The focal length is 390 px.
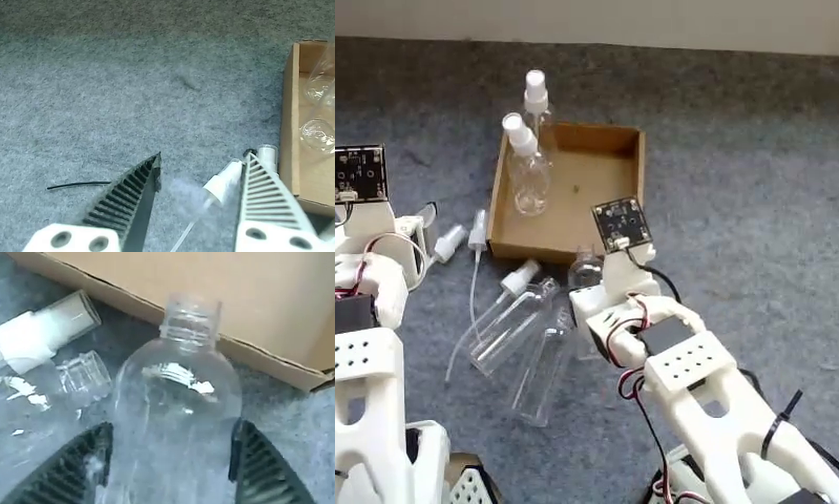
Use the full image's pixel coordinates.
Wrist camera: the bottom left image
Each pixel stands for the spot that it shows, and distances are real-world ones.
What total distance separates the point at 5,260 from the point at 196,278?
0.094m

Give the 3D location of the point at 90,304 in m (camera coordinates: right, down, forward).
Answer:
(-0.033, -0.031, 0.166)

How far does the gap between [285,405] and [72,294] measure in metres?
0.101

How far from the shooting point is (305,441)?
0.159 meters

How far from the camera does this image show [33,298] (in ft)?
0.607

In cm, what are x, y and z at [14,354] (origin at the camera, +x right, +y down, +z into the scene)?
(-6.3, -1.0, 16.1)

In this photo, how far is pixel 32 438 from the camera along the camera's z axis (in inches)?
6.76

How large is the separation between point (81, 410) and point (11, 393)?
0.113 ft

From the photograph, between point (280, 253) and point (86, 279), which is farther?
point (280, 253)

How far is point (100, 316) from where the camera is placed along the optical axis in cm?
17.8

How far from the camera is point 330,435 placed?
159 mm

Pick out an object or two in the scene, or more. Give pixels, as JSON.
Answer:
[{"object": "cardboard box", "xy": [141, 294]}]

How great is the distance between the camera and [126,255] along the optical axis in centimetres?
18.2

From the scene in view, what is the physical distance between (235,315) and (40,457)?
0.341 ft

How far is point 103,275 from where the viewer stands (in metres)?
0.181

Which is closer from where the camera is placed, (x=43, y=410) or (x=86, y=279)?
(x=86, y=279)

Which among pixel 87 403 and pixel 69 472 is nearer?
pixel 69 472

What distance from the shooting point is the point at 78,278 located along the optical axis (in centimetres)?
15.5
